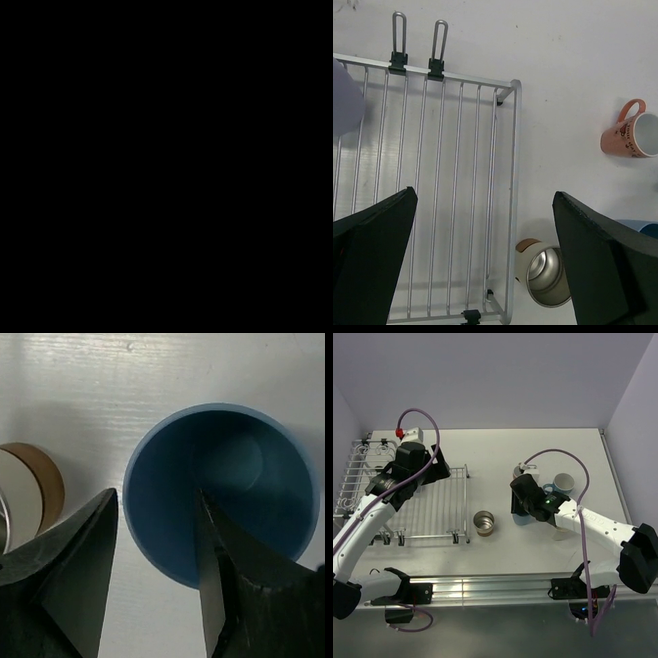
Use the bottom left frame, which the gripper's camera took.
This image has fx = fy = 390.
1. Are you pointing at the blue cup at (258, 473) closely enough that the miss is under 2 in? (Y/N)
N
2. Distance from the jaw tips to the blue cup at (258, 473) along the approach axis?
Projected onto the approach axis, the distance from the fingertips to the blue cup at (258, 473) comes to 5.6 cm.
